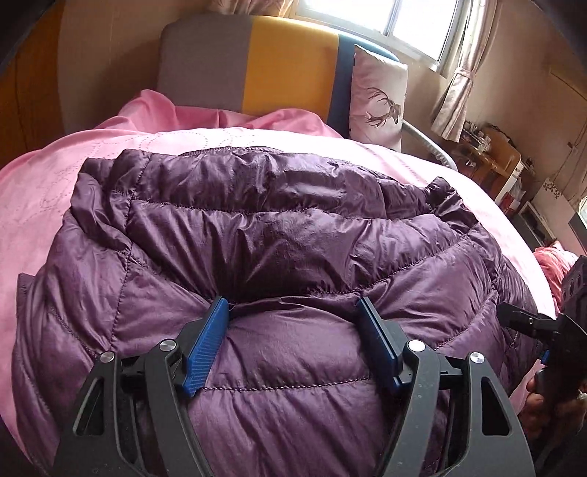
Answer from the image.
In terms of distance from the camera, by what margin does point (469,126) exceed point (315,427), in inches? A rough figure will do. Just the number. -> 50
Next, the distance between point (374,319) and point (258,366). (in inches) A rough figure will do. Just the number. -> 2
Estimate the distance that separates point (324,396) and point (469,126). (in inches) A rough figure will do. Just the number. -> 89
